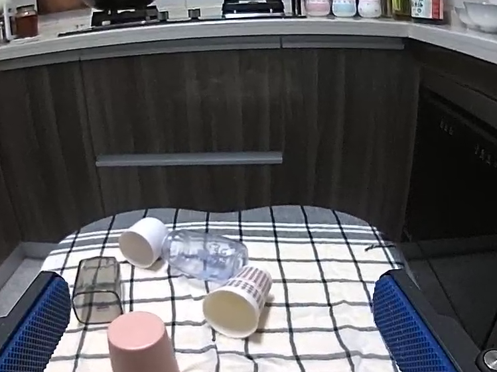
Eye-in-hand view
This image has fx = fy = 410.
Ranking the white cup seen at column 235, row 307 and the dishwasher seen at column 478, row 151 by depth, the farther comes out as the dishwasher.
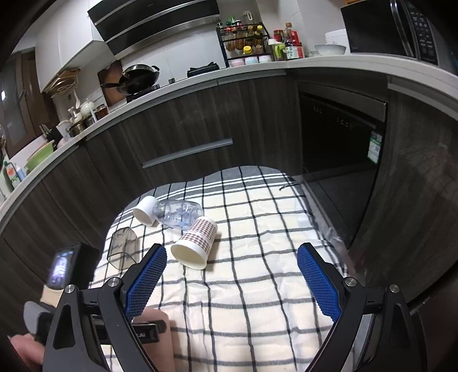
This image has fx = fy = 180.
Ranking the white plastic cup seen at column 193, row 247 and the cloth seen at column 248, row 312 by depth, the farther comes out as the white plastic cup.
